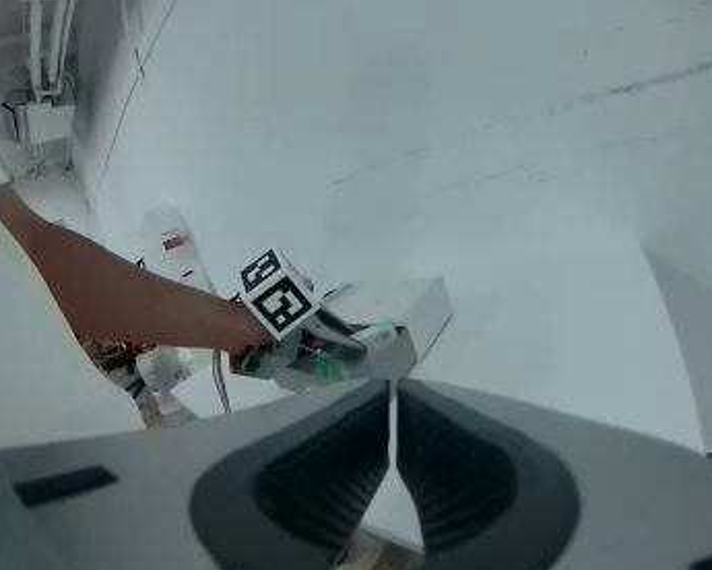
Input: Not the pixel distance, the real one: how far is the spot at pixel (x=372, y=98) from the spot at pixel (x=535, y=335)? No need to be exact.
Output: Roughly 61 cm
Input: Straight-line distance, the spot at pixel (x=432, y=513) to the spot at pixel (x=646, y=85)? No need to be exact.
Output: Roughly 65 cm
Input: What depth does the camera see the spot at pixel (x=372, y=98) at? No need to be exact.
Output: Roughly 64 cm
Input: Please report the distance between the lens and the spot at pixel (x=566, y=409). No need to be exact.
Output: Roughly 27 cm
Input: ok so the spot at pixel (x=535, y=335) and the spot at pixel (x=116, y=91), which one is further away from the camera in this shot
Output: The spot at pixel (x=116, y=91)
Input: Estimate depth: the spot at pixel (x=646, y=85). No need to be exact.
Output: Roughly 32 cm
